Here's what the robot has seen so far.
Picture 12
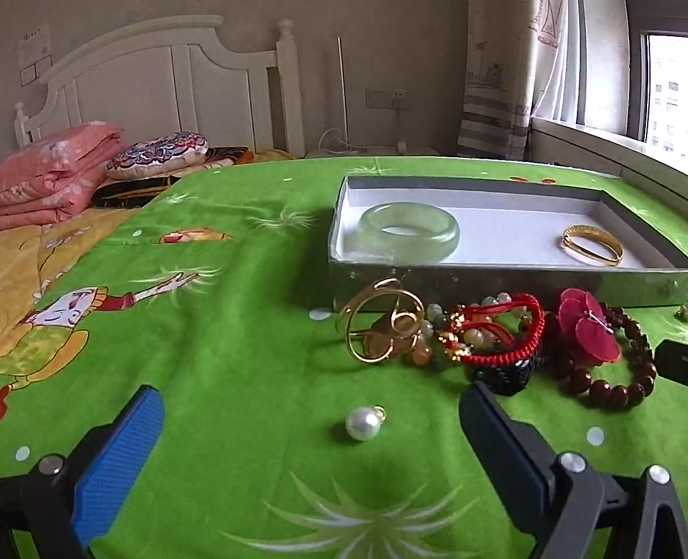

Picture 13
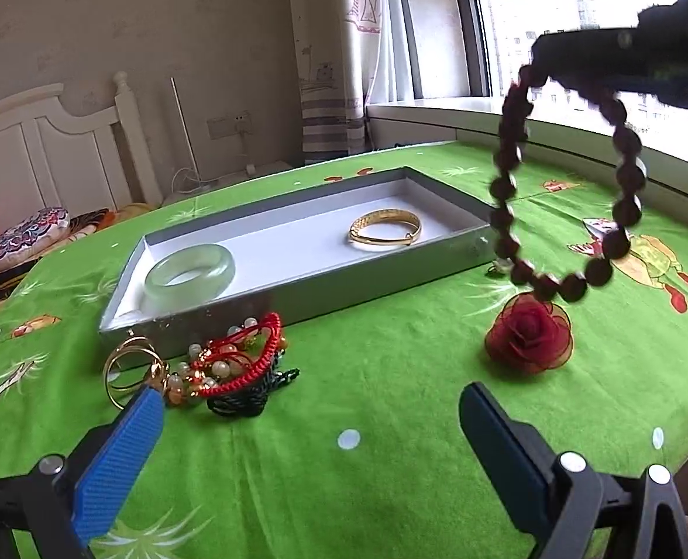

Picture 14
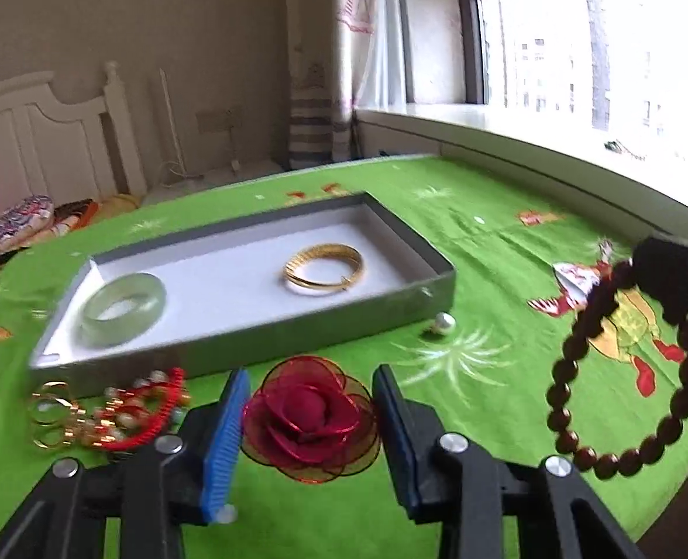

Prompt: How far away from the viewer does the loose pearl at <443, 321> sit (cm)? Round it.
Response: 22 centimetres.

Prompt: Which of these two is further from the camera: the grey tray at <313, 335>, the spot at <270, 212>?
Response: The spot at <270, 212>.

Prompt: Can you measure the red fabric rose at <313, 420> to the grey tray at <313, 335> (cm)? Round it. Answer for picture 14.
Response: 12 centimetres.

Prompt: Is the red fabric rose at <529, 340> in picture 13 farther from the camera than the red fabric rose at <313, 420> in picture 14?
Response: Yes.

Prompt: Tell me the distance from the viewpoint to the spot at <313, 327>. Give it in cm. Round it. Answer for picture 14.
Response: 21 centimetres.

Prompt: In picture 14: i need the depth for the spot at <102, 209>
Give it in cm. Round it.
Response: 111 centimetres.

